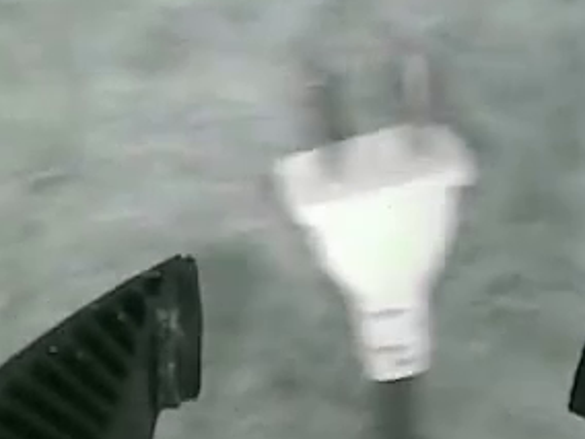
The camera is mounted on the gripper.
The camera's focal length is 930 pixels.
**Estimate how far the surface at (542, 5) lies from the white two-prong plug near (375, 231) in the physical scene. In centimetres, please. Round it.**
My estimate is 4 cm.

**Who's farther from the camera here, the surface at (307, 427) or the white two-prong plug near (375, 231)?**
My answer is the surface at (307, 427).

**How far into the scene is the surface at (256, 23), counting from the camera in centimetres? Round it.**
I'd estimate 12 cm.

